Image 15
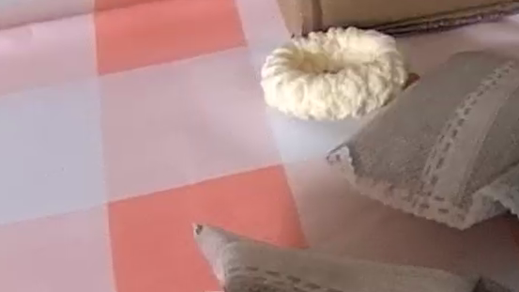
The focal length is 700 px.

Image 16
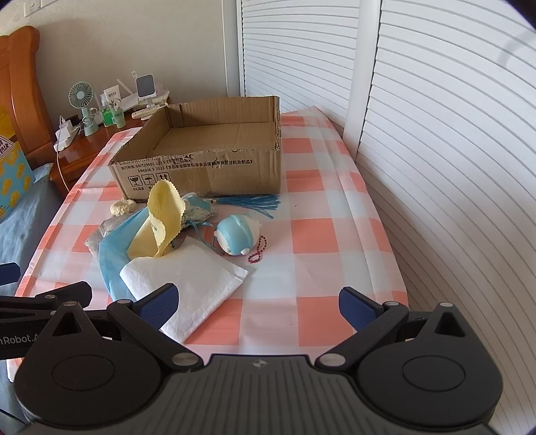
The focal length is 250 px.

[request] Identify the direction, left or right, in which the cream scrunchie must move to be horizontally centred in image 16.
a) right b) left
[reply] a) right
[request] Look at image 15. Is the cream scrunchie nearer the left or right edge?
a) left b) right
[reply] b) right
